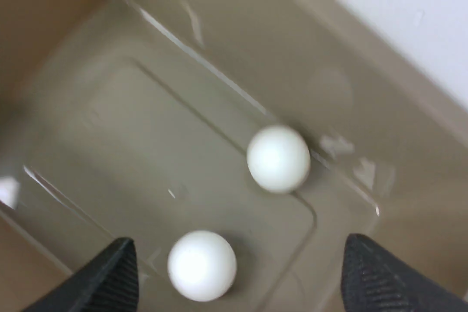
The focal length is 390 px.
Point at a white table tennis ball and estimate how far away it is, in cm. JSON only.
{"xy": [203, 260], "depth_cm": 22.1}
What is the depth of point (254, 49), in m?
0.250
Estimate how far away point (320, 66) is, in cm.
22.2
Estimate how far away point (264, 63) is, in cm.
25.6
